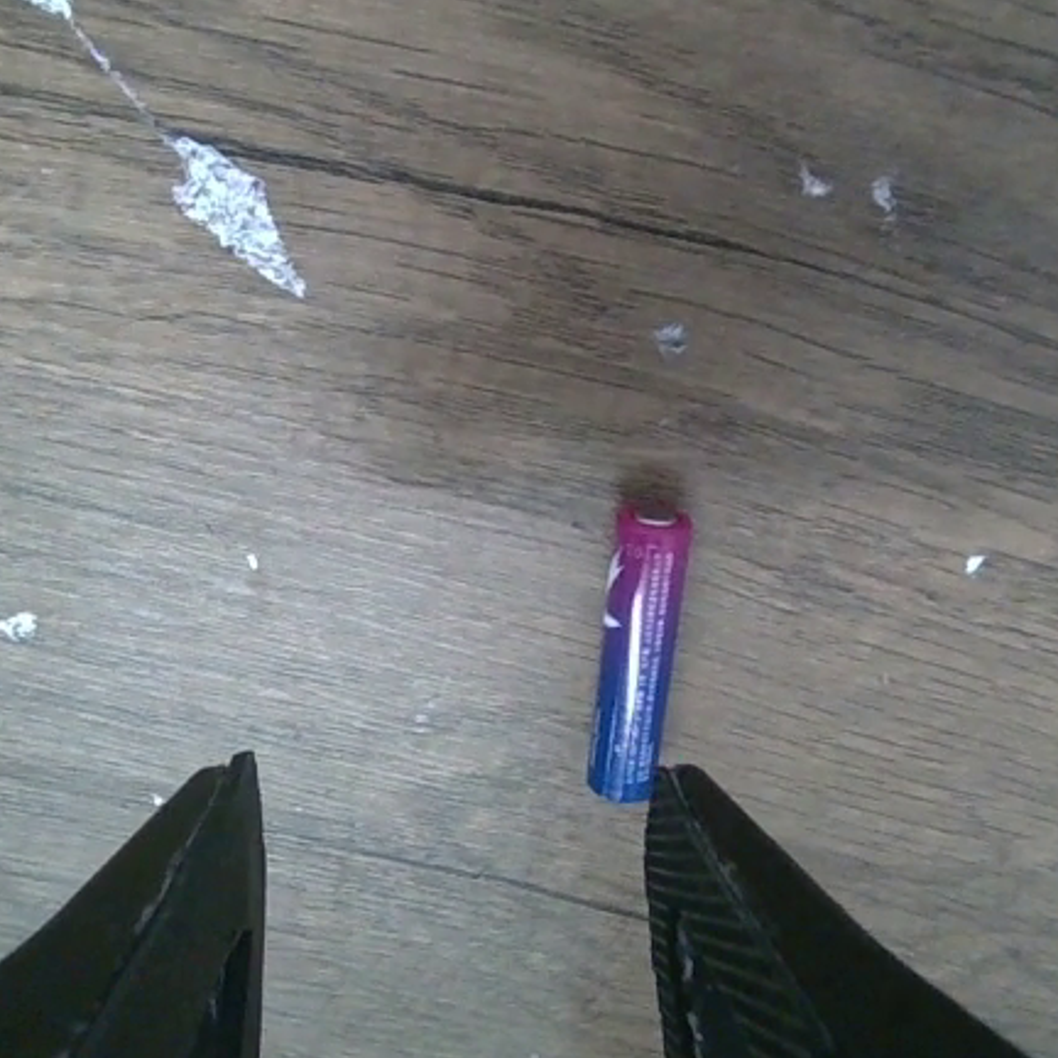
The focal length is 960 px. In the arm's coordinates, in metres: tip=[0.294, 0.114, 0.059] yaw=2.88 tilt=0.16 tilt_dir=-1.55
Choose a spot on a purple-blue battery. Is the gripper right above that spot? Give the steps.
Purple-blue battery: pixel (647, 564)
Going straight down, the gripper lands at: (507, 627)
Error right in the image: about 0.019 m
Error up in the image: about 0.014 m
Image right, in the arm's axes = (cos(yaw), sin(yaw)) = (cos(2.88), sin(2.88)) = (-0.966, 0.259)
Image up, in the arm's axes = (-sin(yaw), cos(yaw)) = (-0.259, -0.966)
Move = error right * image right + error up * image up = 0.019 * (-0.966, 0.259) + 0.014 * (-0.259, -0.966) = (-0.022, -0.009) m
Goal = tip + move = (0.294, 0.114) + (-0.022, -0.009) = (0.272, 0.105) m
Distance to move = sqrt((-0.022)^2 + (-0.009)^2) = 0.024 m
Lined up (within 0.02 m)? 0.024 >= 0.02, so no
